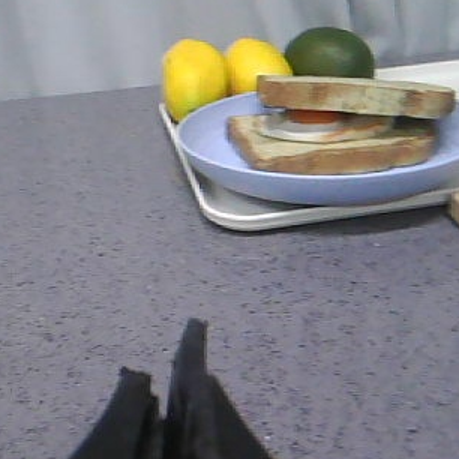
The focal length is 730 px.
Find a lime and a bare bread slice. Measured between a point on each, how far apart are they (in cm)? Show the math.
Lime: at (320, 51), depth ≈ 65.3 cm
Bare bread slice: at (366, 96), depth ≈ 50.6 cm
Difference across the image ≈ 7.2 cm
Depth difference = 65.3 − 50.6 = 14.7 cm
Straight-line distance = √(difference across the image² + depth difference²) = √(7.2² + 14.7²) = 16.4 cm
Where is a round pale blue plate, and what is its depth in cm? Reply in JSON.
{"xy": [317, 188], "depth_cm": 45.5}
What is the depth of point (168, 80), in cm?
64.9
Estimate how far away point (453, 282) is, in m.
0.424
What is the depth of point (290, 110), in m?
0.544
